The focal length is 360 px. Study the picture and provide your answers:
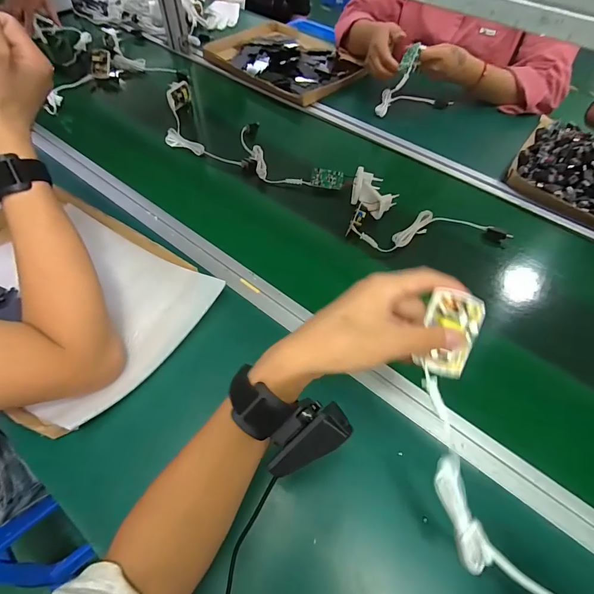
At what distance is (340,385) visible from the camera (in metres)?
0.434

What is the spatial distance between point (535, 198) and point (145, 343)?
67.6cm

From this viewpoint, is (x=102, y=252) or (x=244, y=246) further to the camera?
(x=244, y=246)

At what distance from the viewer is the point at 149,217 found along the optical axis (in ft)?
1.935

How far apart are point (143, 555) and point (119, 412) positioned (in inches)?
7.08

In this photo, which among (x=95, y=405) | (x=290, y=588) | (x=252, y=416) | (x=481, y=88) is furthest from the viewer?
(x=481, y=88)

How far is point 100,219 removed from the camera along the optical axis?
1.788 ft

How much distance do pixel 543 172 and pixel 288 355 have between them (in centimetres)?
65.2

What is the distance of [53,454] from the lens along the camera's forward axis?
0.375 meters

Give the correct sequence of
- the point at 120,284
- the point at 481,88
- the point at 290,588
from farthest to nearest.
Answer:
1. the point at 481,88
2. the point at 120,284
3. the point at 290,588

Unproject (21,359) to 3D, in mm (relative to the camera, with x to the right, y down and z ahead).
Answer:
(-250, 57, 323)

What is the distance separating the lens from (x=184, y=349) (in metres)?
0.441

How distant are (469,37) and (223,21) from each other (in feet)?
2.251

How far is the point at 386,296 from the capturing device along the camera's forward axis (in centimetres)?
25.7

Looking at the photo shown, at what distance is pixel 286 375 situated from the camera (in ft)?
0.812

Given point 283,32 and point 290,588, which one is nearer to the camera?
point 290,588

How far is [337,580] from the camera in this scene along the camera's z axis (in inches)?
13.42

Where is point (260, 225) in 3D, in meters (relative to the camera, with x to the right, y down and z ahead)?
(-0.070, -0.139, 0.688)

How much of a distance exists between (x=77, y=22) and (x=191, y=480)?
138.8 cm

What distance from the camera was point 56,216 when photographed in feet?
1.202

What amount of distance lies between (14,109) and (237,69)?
2.129ft

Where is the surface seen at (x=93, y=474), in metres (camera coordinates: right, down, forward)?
(-0.220, 0.192, 0.385)

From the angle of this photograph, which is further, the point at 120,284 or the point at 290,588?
the point at 120,284
